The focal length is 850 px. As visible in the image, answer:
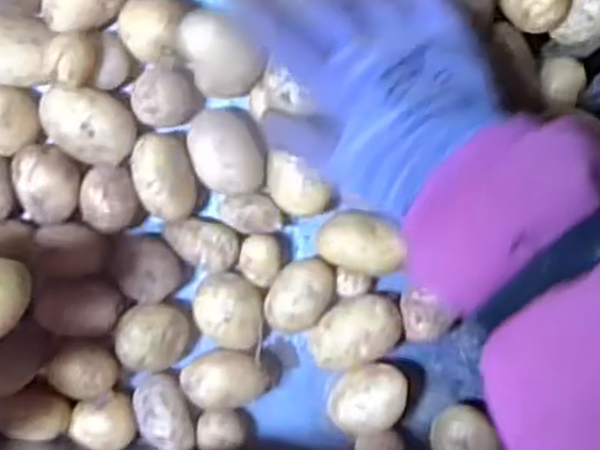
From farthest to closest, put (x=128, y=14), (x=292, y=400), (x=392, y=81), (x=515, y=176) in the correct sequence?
(x=292, y=400)
(x=128, y=14)
(x=392, y=81)
(x=515, y=176)

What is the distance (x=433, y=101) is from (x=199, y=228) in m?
0.152

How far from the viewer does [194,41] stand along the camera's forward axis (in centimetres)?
41.8

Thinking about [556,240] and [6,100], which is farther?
[6,100]

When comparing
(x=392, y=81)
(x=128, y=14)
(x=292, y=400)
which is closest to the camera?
(x=392, y=81)

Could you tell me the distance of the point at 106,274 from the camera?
0.461 metres

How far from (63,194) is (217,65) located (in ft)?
0.348

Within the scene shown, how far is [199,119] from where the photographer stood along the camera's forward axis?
1.520 ft

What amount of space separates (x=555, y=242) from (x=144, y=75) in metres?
0.234

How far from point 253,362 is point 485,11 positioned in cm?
22.6

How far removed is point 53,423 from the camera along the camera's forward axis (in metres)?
0.460

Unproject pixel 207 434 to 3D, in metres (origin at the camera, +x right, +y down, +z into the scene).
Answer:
(-0.052, 0.118, 0.473)

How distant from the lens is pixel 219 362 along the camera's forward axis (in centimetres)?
46.0

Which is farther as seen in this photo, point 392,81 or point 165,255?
point 165,255

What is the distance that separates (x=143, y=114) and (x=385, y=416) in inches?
8.22

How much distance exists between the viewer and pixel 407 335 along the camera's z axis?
0.475 m

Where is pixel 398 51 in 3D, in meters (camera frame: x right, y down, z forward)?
(0.045, -0.079, 0.396)

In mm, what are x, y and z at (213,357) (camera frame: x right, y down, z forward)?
(-47, 72, 462)

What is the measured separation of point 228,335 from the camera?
466mm

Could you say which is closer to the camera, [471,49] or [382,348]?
[471,49]

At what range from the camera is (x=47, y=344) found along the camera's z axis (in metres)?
0.469

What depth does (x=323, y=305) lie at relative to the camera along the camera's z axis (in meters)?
0.466

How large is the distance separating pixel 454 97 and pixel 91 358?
23.1 centimetres
